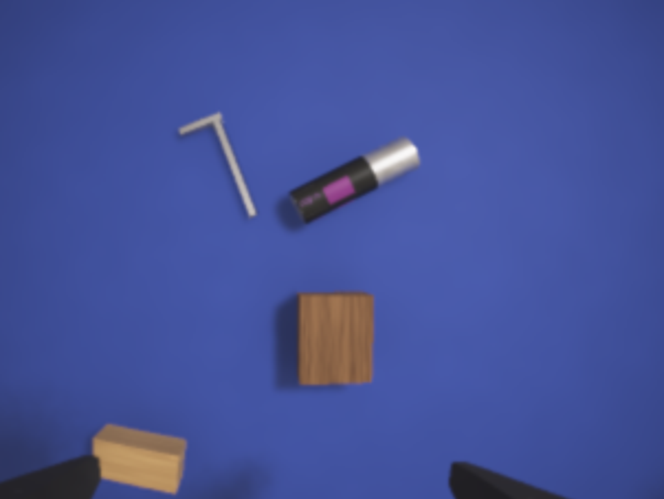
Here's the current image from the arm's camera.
Estimate the real-world distance between the hex key at 227,157 and the point at 374,119. [inches] Just the number.
Answer:
3
What depth does the camera see the block at 335,337 at, in inches? Just the number.
Answer:
8
Judging from the image, how far is the point at 410,130 from the battery at 355,179, in inches? Just the number.
Answer:
2
Between the block at 335,337 and the point at 596,196, what's the distance, in inches? Just the number.
Answer:
8
Give me the range from the camera to the hex key at 227,157. [inches] Just the number.
Answer:
8
Tell me the distance from the camera to the point at 410,130. [inches] Just the number.
Answer:
9
